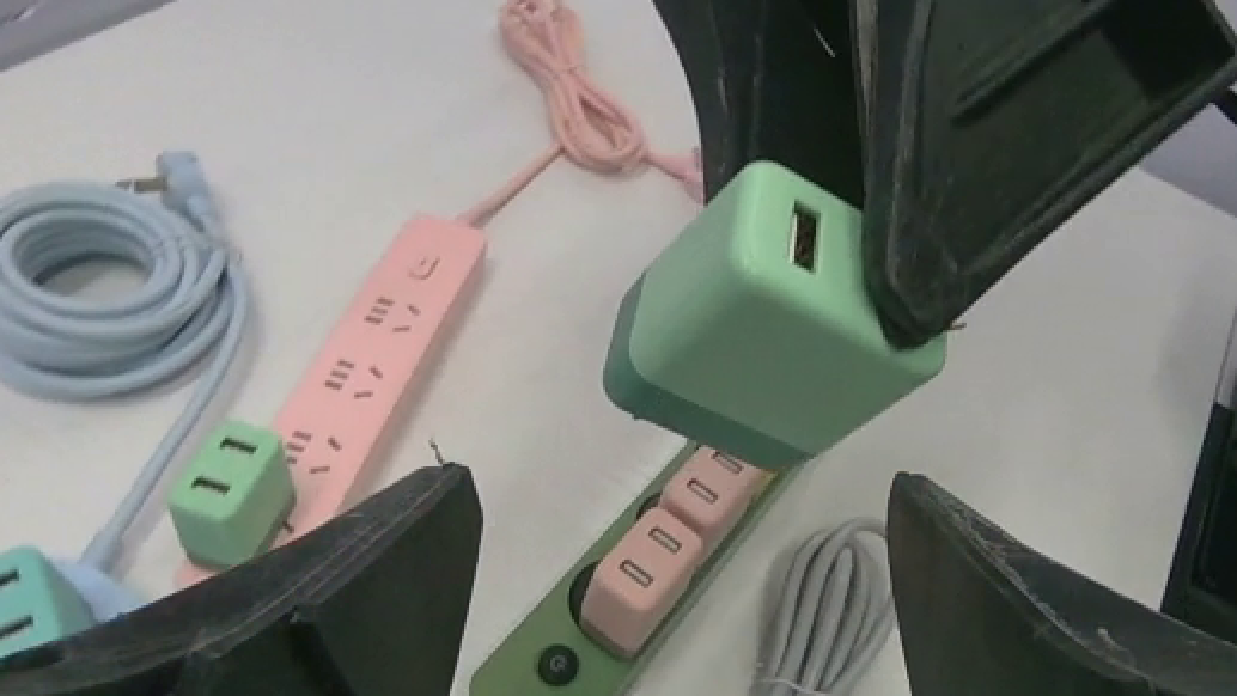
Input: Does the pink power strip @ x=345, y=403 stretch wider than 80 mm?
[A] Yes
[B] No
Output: B
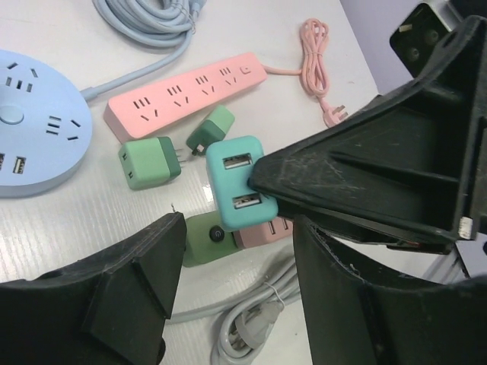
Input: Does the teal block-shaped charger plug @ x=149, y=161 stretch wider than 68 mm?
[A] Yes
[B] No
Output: B
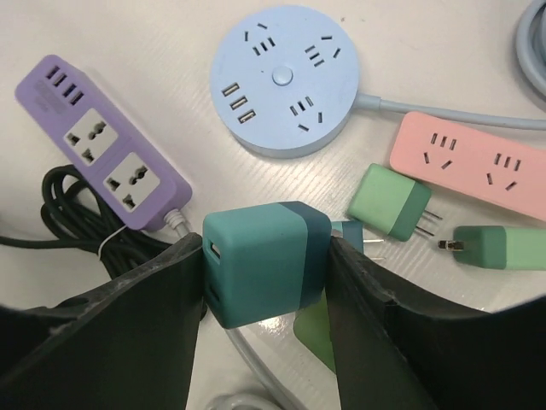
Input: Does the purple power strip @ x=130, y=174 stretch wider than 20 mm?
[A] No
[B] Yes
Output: B
